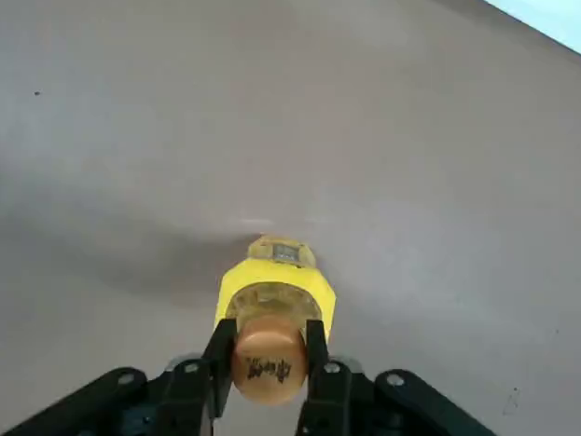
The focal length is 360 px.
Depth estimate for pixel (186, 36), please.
That's 13.7 inches.

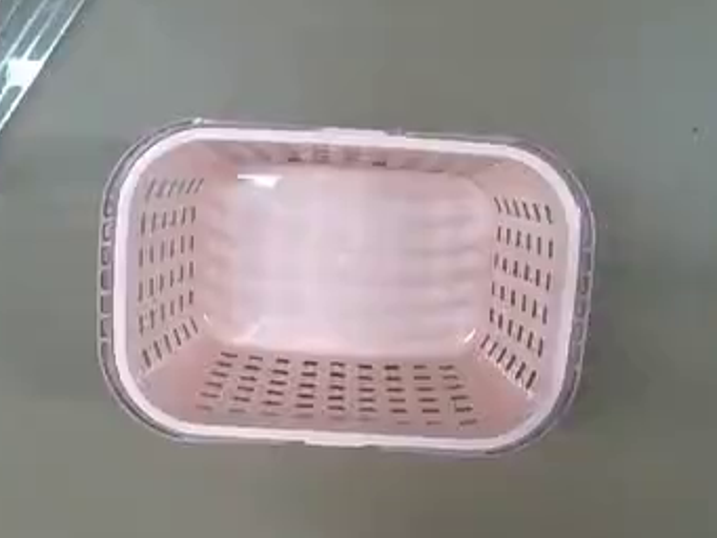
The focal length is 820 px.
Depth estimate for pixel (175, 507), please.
That's 27.4 inches.

